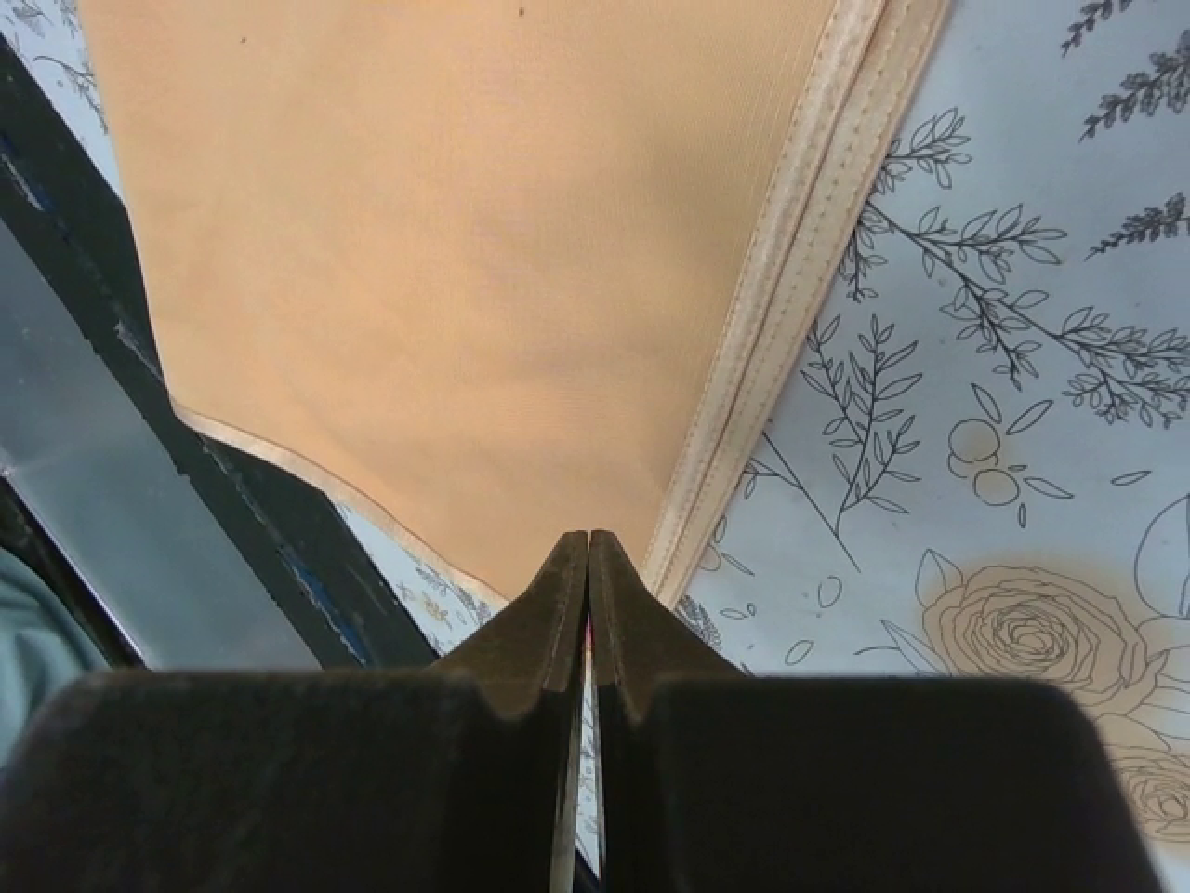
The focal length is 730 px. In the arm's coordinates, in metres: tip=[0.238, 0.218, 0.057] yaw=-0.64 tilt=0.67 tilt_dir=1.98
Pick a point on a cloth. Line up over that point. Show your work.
Cloth: pixel (489, 261)
Going straight down, the gripper lands at: (694, 452)
Offset right in the picture: about -0.062 m
Offset up in the picture: about 0.038 m
Picture right, in the arm's axes = (cos(yaw), sin(yaw)) = (cos(-0.64), sin(-0.64)) = (0.802, -0.597)
Picture up, in the arm's axes = (-sin(yaw), cos(yaw)) = (0.597, 0.802)
Move = offset right * picture right + offset up * picture up = -0.062 * (0.802, -0.597) + 0.038 * (0.597, 0.802) = (-0.027, 0.067) m
Target = tip + move = (0.238, 0.218) + (-0.027, 0.067) = (0.211, 0.285) m
Length of the move = sqrt((-0.027)^2 + 0.067^2) = 0.072 m
Lined up to begin with (within 0.02 m)? 0.072 >= 0.02, so no
